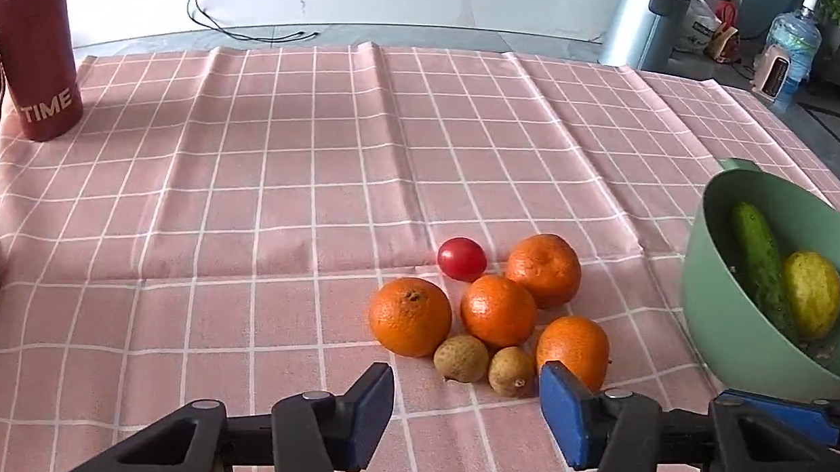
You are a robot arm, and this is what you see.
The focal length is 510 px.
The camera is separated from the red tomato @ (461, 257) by 30.2 centimetres.
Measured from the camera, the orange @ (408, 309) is 25.2 centimetres away.
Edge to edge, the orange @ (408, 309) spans 4.4 centimetres.
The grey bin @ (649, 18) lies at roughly 144.5 centimetres from the camera.
